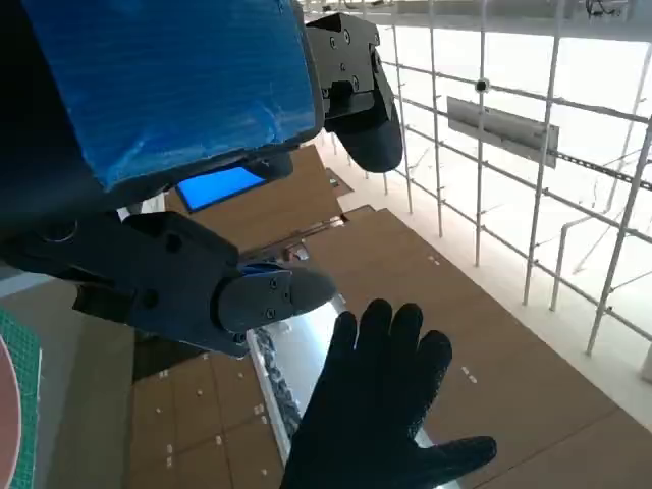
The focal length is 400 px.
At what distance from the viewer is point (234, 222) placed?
3299mm

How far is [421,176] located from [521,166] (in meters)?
1.277

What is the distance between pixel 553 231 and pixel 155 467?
9.967 feet

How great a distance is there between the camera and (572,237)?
2830 millimetres

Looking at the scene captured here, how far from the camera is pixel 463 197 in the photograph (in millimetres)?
3755

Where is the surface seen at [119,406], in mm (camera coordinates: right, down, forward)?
(-1236, 964, 2388)

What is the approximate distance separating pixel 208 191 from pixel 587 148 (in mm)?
2554

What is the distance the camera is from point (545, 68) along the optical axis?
2.643 m

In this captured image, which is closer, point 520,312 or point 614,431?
point 614,431

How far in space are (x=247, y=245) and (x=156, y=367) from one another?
46.07 inches

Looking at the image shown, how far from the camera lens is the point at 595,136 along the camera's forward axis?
2506 mm

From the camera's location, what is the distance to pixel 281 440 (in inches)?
86.90

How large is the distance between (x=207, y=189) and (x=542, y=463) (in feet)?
5.972

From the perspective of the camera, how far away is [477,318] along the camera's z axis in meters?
2.522

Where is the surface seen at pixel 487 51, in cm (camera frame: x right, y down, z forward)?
(124.3, -149.5, 302.5)

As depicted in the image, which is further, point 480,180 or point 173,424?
point 480,180

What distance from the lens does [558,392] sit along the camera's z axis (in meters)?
2.004

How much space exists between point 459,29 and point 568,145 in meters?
1.248

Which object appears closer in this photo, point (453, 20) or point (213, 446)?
point (213, 446)

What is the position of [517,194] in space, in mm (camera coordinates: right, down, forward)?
(1550, -428, 3205)

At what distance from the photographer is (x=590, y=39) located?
2199 mm
